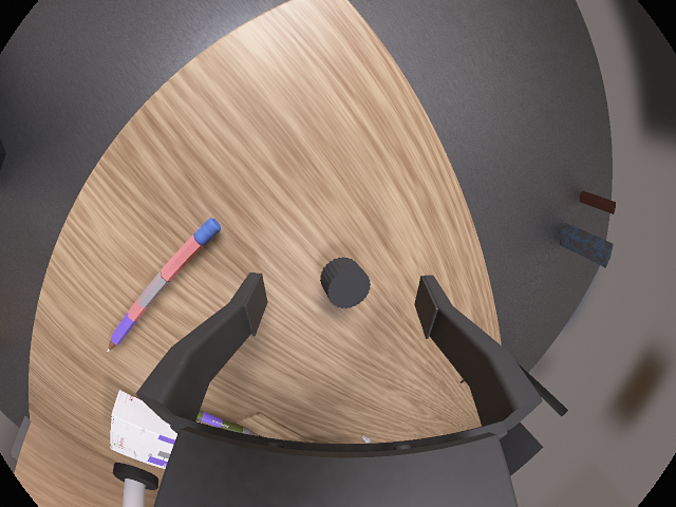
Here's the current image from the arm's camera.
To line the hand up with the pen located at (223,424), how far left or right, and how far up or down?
0.112 m to the left; 0.146 m down
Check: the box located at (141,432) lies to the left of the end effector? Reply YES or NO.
YES
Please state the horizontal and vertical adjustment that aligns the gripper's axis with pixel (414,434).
0.141 m to the right; 0.385 m down
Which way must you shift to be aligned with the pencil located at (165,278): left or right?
Left
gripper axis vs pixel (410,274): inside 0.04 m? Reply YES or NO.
NO
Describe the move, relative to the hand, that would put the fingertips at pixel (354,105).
0.007 m to the right; 0.100 m up; 0.041 m forward
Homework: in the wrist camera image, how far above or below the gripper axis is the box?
0.118 m down
